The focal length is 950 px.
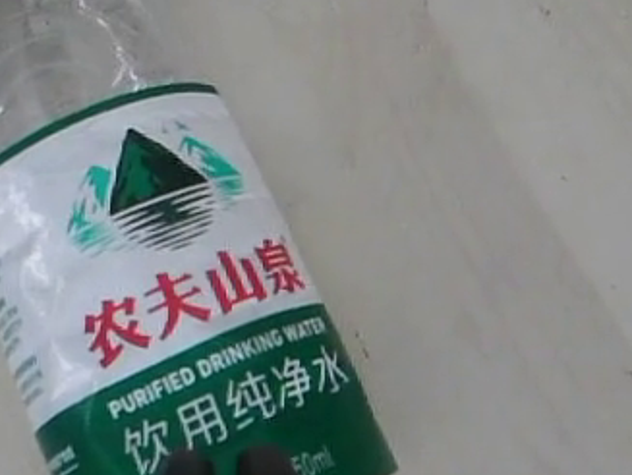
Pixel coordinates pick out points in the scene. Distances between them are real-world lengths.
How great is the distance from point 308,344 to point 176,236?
1.25 inches

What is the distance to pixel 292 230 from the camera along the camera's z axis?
0.775 ft

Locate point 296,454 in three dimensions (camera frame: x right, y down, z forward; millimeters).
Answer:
(-3, 38, 165)

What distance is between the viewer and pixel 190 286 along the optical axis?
0.565 feet

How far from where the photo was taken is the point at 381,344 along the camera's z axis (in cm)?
22.9

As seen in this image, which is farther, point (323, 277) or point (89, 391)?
point (323, 277)

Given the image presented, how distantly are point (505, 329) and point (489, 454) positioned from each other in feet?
0.095

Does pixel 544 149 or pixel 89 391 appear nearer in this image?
pixel 89 391

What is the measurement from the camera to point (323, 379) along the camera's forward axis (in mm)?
174

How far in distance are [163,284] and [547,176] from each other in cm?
10.3

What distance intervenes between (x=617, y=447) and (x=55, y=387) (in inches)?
4.93

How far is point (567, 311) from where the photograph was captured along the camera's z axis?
225mm

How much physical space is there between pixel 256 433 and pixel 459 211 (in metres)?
0.090

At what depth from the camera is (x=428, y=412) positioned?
225 mm

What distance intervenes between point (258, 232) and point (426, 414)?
7.0 centimetres

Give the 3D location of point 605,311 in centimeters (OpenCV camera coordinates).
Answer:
(6.5, 1.7, 22.4)

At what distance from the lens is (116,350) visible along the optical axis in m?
0.168

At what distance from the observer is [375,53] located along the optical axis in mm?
241

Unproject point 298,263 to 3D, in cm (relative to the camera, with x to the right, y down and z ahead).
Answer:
(-0.3, 0.5, 18.9)

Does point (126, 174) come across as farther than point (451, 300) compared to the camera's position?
No

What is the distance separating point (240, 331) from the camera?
6.69 inches
